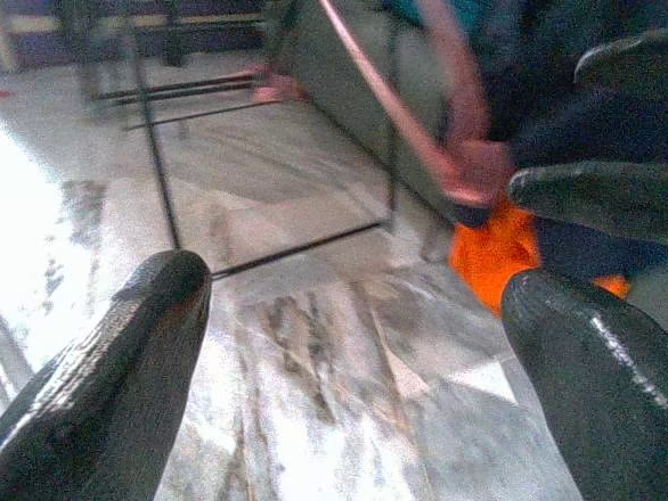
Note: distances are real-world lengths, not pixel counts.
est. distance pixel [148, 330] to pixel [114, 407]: 0.012 meters
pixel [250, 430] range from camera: 0.787 meters
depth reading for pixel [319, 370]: 0.889 meters
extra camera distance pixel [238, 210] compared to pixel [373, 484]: 0.409 meters
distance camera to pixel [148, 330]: 0.069 meters
